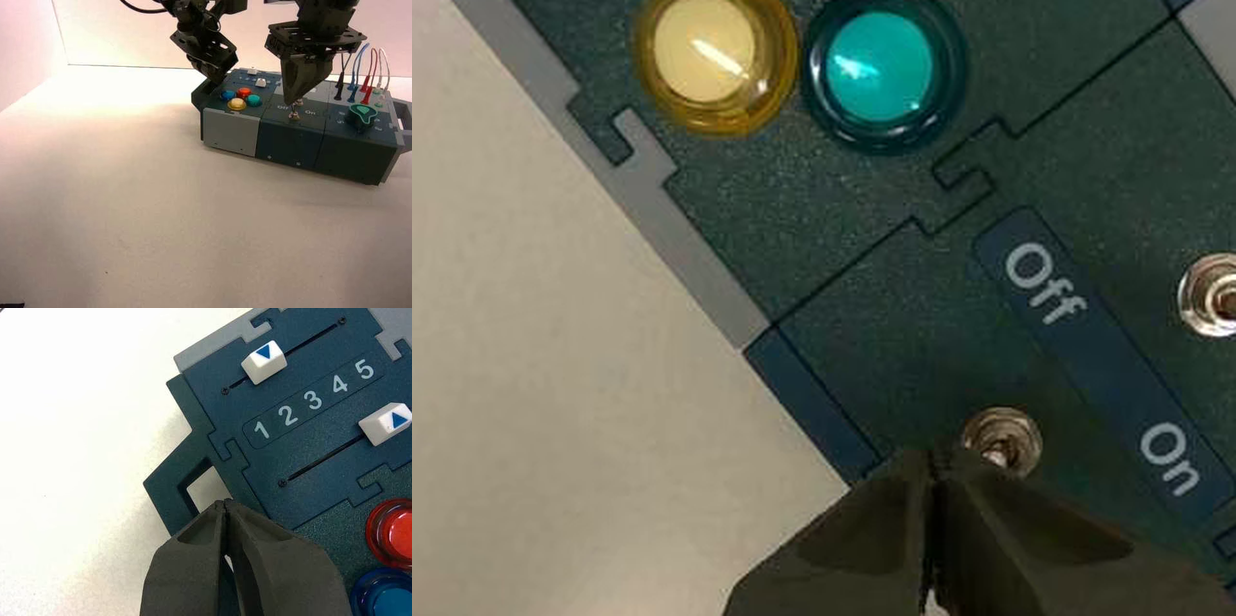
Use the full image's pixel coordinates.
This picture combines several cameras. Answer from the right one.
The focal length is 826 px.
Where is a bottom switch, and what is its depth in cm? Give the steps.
Location: (1002, 435)
Opposite edges: (967, 420), (1041, 454)
Apparent size = √((1041 - 967)² + (454 - 420)²) = 81 px
Actual size ≈ 1.7 cm
Depth = focal length · actual size / apparent size = 826 · 1.7 / 81 = 17.3 cm
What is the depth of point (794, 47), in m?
0.163
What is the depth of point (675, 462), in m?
0.282
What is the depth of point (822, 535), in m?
0.096
